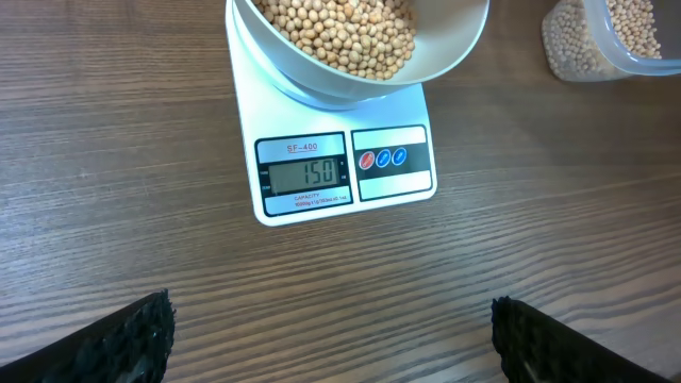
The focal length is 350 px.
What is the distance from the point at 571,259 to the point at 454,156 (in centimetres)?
16.8

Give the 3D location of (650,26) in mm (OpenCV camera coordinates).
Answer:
(344, -185, 381)

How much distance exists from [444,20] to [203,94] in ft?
0.601

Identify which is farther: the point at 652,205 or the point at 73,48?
the point at 652,205

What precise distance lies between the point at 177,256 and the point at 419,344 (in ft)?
0.657

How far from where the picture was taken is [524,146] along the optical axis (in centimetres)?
34.8

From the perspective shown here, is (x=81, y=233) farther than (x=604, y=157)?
No

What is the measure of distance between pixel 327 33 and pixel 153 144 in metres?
0.141

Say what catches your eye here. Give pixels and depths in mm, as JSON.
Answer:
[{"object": "scale", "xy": [346, 165], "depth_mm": 264}]

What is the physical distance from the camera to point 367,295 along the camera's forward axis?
0.275m

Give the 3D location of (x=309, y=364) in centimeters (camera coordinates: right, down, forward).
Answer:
(-2.4, 12.7, 25.3)

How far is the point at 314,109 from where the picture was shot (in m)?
0.256

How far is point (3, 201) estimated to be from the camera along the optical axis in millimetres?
208

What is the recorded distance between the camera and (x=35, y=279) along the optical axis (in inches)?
8.20

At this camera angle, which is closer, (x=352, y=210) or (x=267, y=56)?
(x=267, y=56)

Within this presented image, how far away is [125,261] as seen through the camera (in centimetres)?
22.5

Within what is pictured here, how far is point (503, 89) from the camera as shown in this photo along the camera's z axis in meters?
0.350

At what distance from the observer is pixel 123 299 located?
22.2 cm
